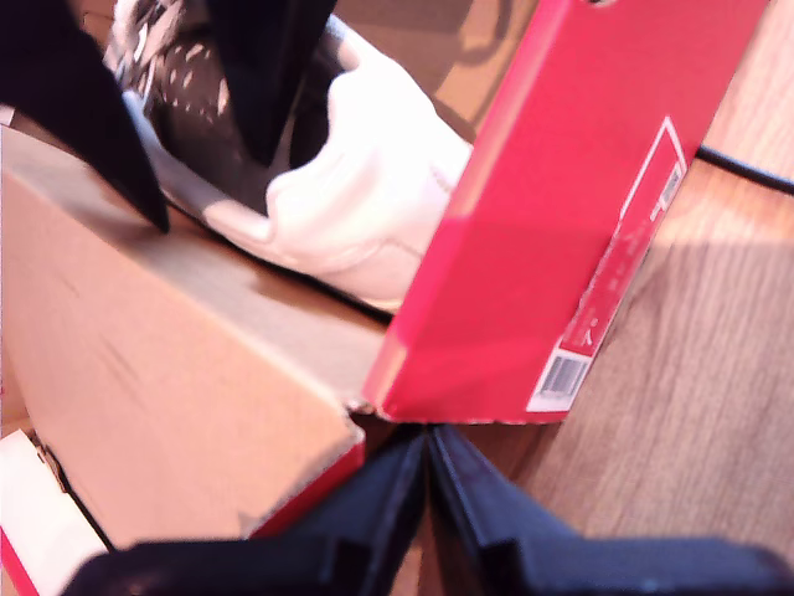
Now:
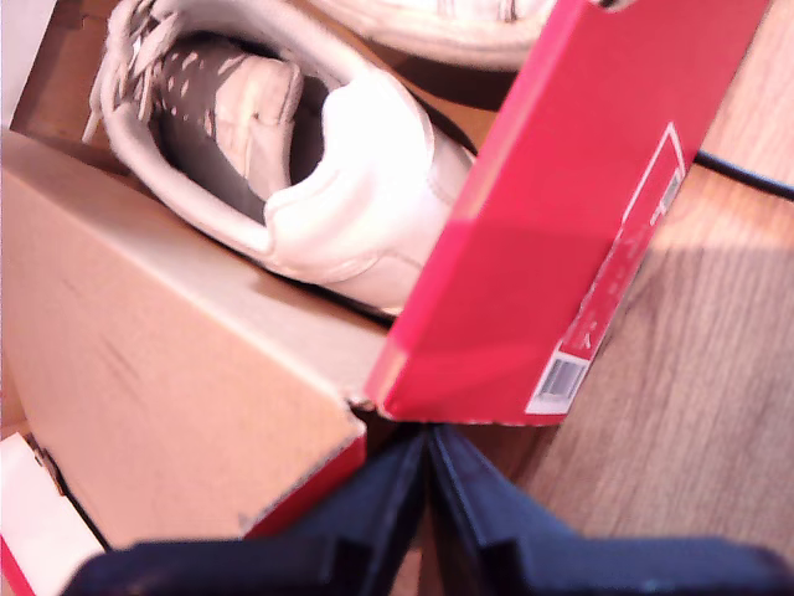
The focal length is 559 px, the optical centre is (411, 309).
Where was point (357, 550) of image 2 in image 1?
on the gripper
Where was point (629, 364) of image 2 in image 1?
[633, 358]
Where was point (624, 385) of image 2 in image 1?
[628, 380]
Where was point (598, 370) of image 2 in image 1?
[602, 365]
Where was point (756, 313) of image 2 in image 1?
[761, 307]
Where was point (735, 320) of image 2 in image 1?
[739, 315]
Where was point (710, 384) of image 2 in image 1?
[714, 378]
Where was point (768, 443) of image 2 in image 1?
[773, 438]
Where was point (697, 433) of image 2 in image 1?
[701, 428]
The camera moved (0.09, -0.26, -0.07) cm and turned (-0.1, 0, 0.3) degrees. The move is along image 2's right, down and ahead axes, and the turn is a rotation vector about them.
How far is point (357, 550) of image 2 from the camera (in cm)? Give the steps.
Same point in image 1: it moves with the camera, so can't triangulate
Depth ≈ 6.6 cm
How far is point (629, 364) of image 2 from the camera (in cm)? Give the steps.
Same point in image 1: (633, 358)
Lens distortion: small
With the camera's turn undone = (633, 358) rotated by (0.1, 0, -0.3) degrees = (633, 356)
Parallax in y = 356 - 364 = -8 px, too small to triangulate
Depth ≈ 18.4 cm
